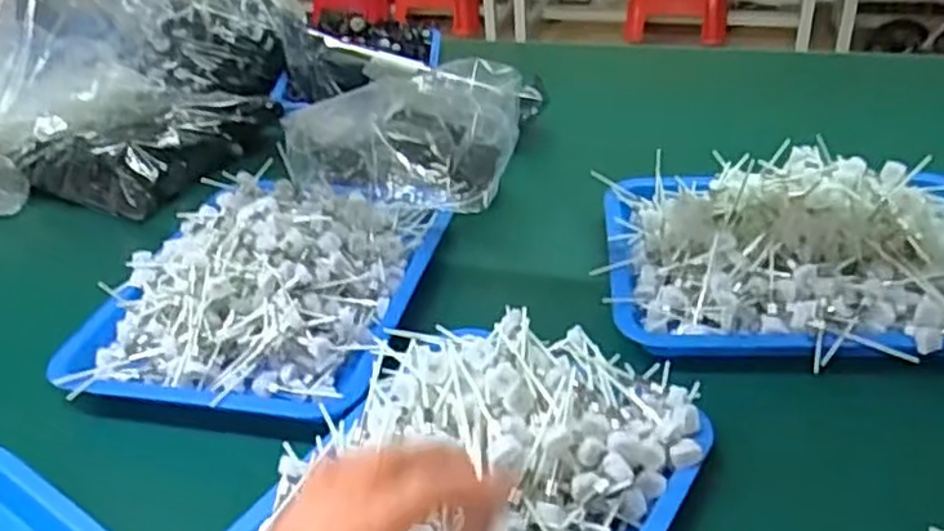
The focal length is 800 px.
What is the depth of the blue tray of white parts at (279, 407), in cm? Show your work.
Opposite edges: (46, 374), (423, 274)
Physical size ≈ 33.7 cm
Size in the image = √((423 - 46)² + (374 - 274)²) = 390 px
Depth = focal length × physical size / size in the image = 800 × 33.7 / 390 = 69.1 cm
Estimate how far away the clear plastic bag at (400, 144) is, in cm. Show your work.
Opposite edges: (284, 117), (506, 167)
Physical size ≈ 23.1 cm
Size in the image = √((506 - 284)² + (167 - 117)²) = 228 px
Depth = focal length × physical size / size in the image = 800 × 23.1 / 228 = 81.1 cm
